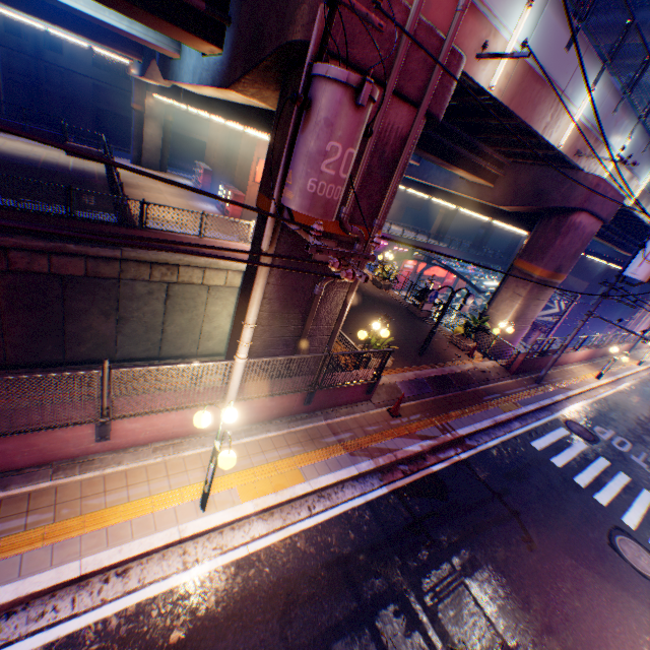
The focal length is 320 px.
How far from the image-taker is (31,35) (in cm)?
3158

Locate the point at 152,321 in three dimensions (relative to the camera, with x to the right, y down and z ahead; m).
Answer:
(-8.78, -0.18, 16.58)

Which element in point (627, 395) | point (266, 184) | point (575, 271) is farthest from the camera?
point (575, 271)

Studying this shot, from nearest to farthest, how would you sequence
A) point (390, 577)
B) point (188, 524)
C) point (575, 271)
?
point (188, 524)
point (390, 577)
point (575, 271)

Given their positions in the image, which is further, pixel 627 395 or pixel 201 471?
pixel 627 395

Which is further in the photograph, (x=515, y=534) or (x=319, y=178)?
(x=515, y=534)

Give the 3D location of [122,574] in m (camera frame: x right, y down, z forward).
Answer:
(-3.17, 3.90, 5.08)

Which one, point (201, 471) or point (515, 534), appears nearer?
point (201, 471)

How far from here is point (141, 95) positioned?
1105 inches

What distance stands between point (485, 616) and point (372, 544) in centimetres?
242

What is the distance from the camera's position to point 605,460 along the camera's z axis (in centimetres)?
1268

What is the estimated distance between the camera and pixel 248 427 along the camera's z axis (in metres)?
8.09

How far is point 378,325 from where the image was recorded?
10.9 metres

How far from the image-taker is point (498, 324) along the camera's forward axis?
1620 cm

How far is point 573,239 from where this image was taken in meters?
15.2

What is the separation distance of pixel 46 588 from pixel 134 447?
7.98ft

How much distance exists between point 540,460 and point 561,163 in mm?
12447

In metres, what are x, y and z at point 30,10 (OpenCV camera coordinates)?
(-15.05, -16.09, 16.64)

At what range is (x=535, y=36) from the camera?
29.2 ft

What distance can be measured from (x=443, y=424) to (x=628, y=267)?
10.2m

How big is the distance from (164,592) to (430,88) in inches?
420

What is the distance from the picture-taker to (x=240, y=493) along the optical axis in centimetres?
661

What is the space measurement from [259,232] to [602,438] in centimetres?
1672
